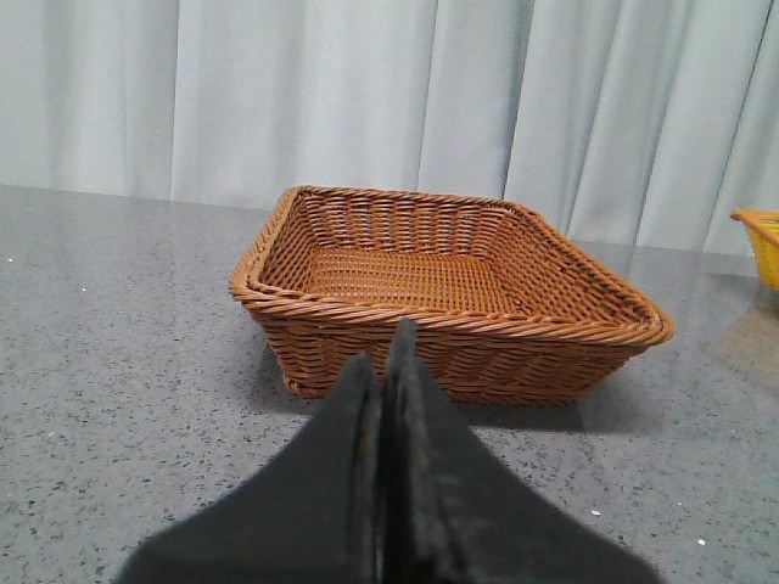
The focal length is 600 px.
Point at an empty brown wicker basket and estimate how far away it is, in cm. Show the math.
Pixel: (452, 354)
Opposite edges: (230, 289), (654, 303)
Apparent size = sqrt((654 - 230)**2 + (303 - 289)**2) = 424 px
Real size ~ 24.2 cm
Depth = focal length * real size / apparent size = 600 * 24.2 / 424 = 34.2 cm
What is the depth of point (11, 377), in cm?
32.9
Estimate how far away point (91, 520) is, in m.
0.235
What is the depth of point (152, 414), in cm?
30.9
